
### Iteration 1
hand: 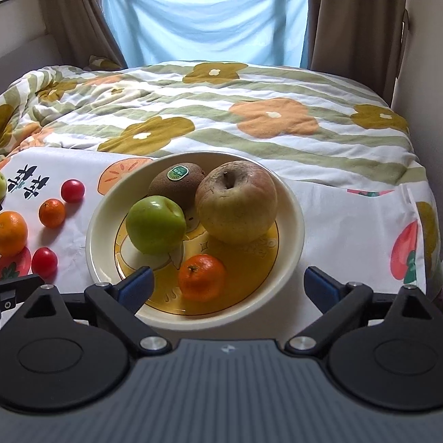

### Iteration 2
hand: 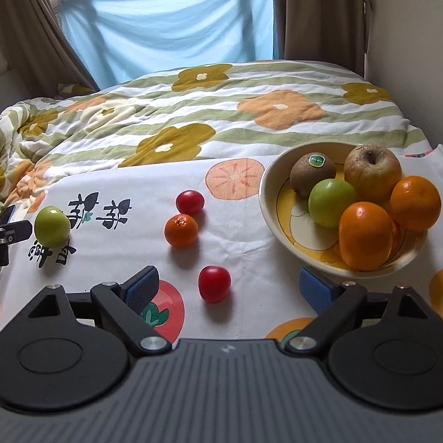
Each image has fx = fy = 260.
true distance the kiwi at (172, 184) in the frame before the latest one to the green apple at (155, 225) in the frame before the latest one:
6 centimetres
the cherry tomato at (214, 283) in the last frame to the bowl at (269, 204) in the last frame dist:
11 centimetres
